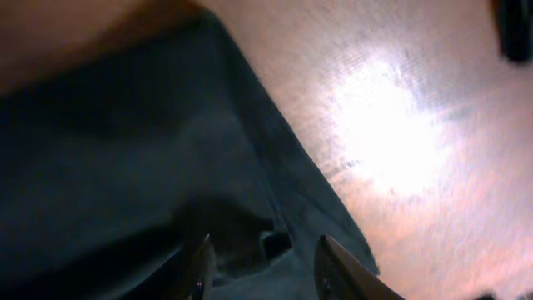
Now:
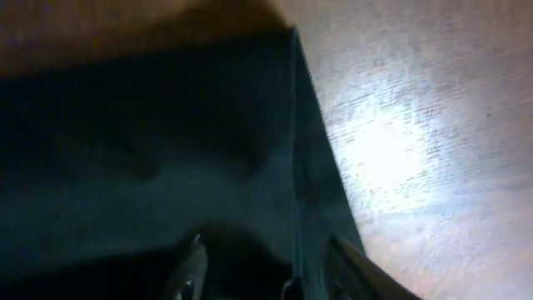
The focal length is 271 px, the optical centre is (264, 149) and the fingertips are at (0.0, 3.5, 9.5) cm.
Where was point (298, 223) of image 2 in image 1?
[268, 180]
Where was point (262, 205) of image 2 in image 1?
[232, 167]
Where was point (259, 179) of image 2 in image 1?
[216, 143]
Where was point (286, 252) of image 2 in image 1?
[264, 209]
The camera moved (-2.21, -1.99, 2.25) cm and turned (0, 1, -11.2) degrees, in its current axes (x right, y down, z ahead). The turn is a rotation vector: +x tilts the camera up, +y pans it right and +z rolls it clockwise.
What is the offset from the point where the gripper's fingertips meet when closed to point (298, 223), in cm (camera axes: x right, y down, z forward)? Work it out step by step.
Match in image 1: (268, 180)
Lens distortion: small
Corrected for the turn = (268, 180) rotated by (0, -1, 11.2) degrees = (257, 180)
Shift in y = 180 - 223 = -43 px
Pixels from centre = 180 - 149 = 31 px
Depth = (focal length × move down - pixels from centre × move ahead) / shift = (271 × (-1.99) - 31 × 2.25) / (-43) = (-539.29 - 69.75) / (-43) = -609.04 / (-43) = 14.2 cm
Right of the camera = (x - centre x) × depth / focal length = (298 - 264) × 14.2 / 271 = 1.8 cm
Down from the camera = (y - centre y) × depth / focal length = (223 - 149) × 14.2 / 271 = 3.9 cm
From the fingertips = (right, down, depth) - fingertips = (1.8, 3.9, 14.2) - (0.0, 3.5, 9.5) = (1.8, 0.4, 4.7) cm
Would the fingertips close on that exact spot? no
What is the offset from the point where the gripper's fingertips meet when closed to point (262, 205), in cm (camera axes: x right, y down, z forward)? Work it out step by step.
Match in image 1: (232, 167)
Lens distortion: small
Corrected for the turn = (232, 167) rotated by (0, -1, 11.2) degrees = (224, 160)
Shift in y = 160 - 205 = -45 px
Pixels from centre = 160 - 149 = 11 px
Depth = (focal length × move down - pixels from centre × move ahead) / shift = (271 × (-1.99) - 11 × 2.25) / (-45) = (-539.29 - 24.75) / (-45) = -564.04 / (-45) = 12.5 cm
Right of the camera = (x - centre x) × depth / focal length = (262 - 264) × 12.5 / 271 = -0.1 cm
Down from the camera = (y - centre y) × depth / focal length = (205 - 149) × 12.5 / 271 = 2.6 cm
From the fingertips = (right, down, depth) - fingertips = (-0.1, 2.6, 12.5) - (0.0, 3.5, 9.5) = (-0.1, -0.9, 3.0) cm
Would the fingertips close on that exact spot? no
